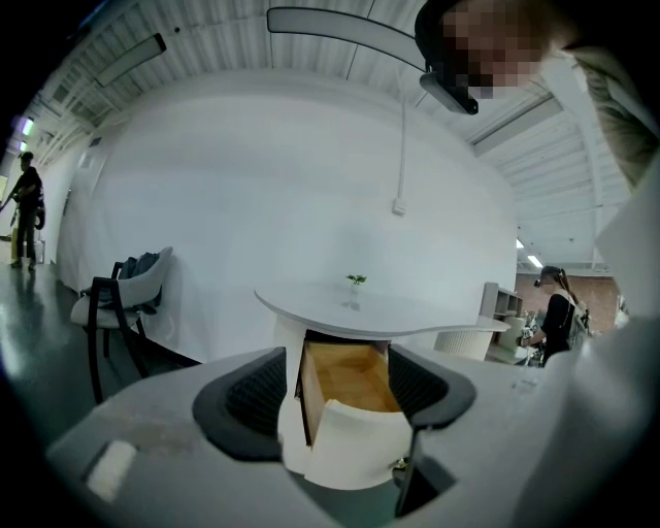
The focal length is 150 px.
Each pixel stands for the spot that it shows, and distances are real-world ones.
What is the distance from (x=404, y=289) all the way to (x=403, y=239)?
320 millimetres

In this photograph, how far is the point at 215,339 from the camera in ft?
2.477

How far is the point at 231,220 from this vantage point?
766 mm

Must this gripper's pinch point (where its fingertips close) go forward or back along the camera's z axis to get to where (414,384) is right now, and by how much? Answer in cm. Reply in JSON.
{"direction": "back", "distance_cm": 3.4}

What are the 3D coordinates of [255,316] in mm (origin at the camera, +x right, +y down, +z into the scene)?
(-432, 270, 798)

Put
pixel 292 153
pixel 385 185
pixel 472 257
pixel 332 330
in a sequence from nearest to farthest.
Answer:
pixel 332 330 → pixel 292 153 → pixel 385 185 → pixel 472 257

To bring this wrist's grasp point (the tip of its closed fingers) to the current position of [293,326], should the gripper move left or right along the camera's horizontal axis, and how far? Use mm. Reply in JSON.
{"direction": "left", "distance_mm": 106}

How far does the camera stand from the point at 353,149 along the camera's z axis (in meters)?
0.875

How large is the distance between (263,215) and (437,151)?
1.490 metres

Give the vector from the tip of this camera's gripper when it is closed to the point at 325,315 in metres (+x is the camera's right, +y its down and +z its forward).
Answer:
(-0.023, 0.047, 0.214)

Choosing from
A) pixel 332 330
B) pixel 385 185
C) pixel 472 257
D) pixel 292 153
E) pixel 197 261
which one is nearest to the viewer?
pixel 332 330

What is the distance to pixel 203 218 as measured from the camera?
0.736 meters

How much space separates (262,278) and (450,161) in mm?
1763

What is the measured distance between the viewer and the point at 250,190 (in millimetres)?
779

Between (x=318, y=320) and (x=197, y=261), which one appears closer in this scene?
(x=318, y=320)

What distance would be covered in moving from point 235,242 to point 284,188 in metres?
0.412

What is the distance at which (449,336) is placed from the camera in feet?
2.110

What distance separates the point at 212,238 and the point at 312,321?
2.808 ft

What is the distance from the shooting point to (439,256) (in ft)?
3.269

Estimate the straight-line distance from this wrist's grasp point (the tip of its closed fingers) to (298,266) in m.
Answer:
0.751

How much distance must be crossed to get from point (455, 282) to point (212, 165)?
6.215ft

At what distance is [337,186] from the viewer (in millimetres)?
863

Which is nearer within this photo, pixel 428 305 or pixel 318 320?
pixel 318 320

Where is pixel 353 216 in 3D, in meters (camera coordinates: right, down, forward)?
(0.121, -0.305, 0.881)

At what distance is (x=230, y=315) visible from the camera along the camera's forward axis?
0.774 m

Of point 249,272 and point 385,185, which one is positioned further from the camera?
point 385,185

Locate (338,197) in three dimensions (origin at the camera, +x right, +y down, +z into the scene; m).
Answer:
(0.036, -0.414, 0.864)
